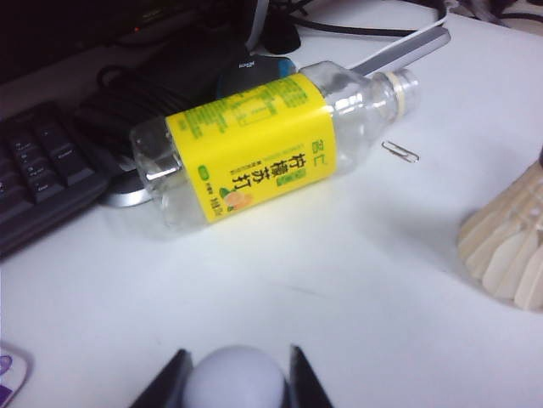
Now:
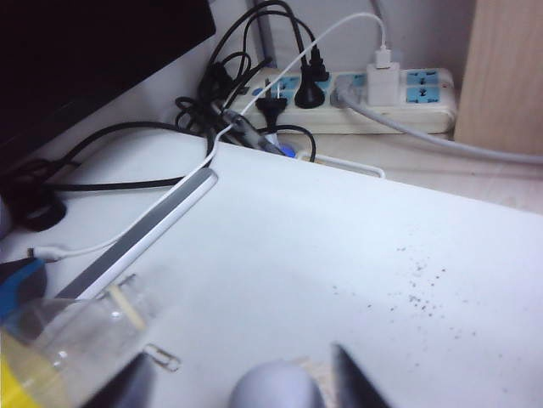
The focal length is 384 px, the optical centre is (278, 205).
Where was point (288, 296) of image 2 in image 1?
[529, 134]
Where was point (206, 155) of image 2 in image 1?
[438, 19]
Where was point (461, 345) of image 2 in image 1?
out of view
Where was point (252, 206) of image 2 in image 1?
[488, 64]
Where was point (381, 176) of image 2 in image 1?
out of view
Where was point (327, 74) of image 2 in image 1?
out of view
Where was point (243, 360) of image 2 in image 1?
[482, 168]
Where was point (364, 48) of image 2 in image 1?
out of view
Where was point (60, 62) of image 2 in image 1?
out of view
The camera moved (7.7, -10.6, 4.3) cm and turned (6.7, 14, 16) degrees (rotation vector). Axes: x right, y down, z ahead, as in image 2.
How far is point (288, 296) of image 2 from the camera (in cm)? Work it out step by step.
Same point in image 1: (529, 134)
Lens distortion: small
With the camera's turn undone = (529, 134) rotated by (-6.7, -14, -16) degrees = (390, 139)
Shift in y = 139 - 296 = -157 px
Pixels from centre = 139 - 205 = -66 px
Depth = (focal length * move down - pixels from centre * move ahead) / shift = (384 * (-10.6) - (-66) * 4.3) / (-157) = (-4070.4 - (-283.8)) / (-157) = -3786.6 / (-157) = 24.1 cm
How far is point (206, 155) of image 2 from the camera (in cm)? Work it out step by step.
Same point in image 1: (438, 19)
Lens distortion: small
With the camera's turn undone = (438, 19) rotated by (-6.7, -14, -16) degrees = (288, 59)
Shift in y = 59 - 155 = -96 px
Pixels from centre = 59 - 205 = -146 px
Depth = (focal length * move down - pixels from centre * move ahead) / shift = (384 * (-10.6) - (-146) * 4.3) / (-96) = (-4070.4 - (-627.8)) / (-96) = -3442.6 / (-96) = 35.9 cm
